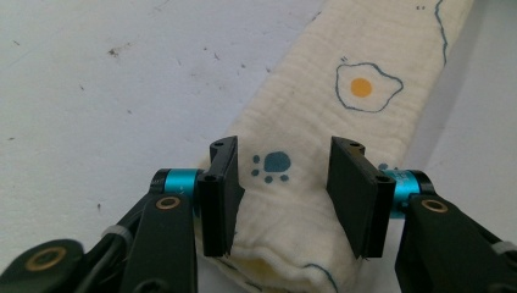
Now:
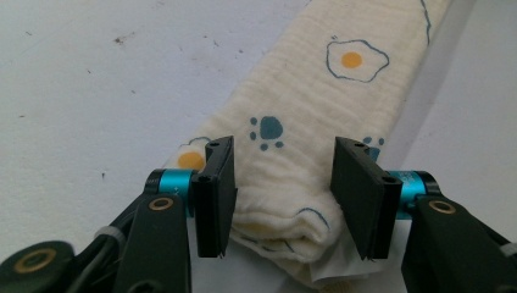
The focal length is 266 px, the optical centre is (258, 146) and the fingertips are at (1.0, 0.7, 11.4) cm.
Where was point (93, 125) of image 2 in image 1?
[87, 149]
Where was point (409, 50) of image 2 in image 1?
[424, 72]
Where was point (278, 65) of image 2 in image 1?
[285, 93]
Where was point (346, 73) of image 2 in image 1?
[356, 103]
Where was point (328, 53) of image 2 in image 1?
[338, 77]
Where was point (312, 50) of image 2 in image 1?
[321, 74]
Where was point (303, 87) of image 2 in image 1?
[311, 116]
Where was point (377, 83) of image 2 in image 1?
[390, 110]
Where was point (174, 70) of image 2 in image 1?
[173, 87]
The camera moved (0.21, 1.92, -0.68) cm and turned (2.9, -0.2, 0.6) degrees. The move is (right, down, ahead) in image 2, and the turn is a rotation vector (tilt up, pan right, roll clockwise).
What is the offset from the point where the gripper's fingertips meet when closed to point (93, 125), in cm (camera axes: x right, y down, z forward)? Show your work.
Same point in image 1: (87, 149)
Lens distortion: small
Without the rotation = (87, 149) rotated by (-2.9, 0.2, -0.6) degrees = (88, 164)
Shift in y = 164 - 125 = 39 px
Pixels from centre = 164 - 146 = 18 px
Depth = (focal length × move down - pixels from centre × move ahead) / shift = (266 × 1.92 - 18 × (-0.68)) / 39 = (510.72 - (-12.24)) / 39 = 522.96 / 39 = 13.4 cm
Right of the camera = (x - centre x) × depth / focal length = (93 - 258) × 13.4 / 266 = -8.3 cm
Down from the camera = (y - centre y) × depth / focal length = (125 - 146) × 13.4 / 266 = -1.1 cm
Offset = (right, down, depth) - fingertips = (-8.3, -1.1, 13.4) - (1.0, 0.7, 11.4) = (-9.3, -1.8, 2.0) cm
Between the fingers? no
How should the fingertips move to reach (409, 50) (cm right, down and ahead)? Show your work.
Same point in image 1: (424, 72)
Lens distortion: small
Without the rotation = (424, 72) rotated by (-2.9, 0.2, -0.6) degrees = (422, 84)
Shift in y = 84 - 50 = 34 px
Pixels from centre = 84 - 146 = -62 px
Depth = (focal length × move down - pixels from centre × move ahead) / shift = (266 × 1.92 - (-62) × (-0.68)) / 34 = (510.72 - 42.16) / 34 = 468.56 / 34 = 13.8 cm
Right of the camera = (x - centre x) × depth / focal length = (409 - 258) × 13.8 / 266 = 7.8 cm
Down from the camera = (y - centre y) × depth / focal length = (50 - 146) × 13.8 / 266 = -5.0 cm
Offset = (right, down, depth) - fingertips = (7.8, -5.0, 13.8) - (1.0, 0.7, 11.4) = (6.8, -5.7, 2.4) cm
Between the fingers? no
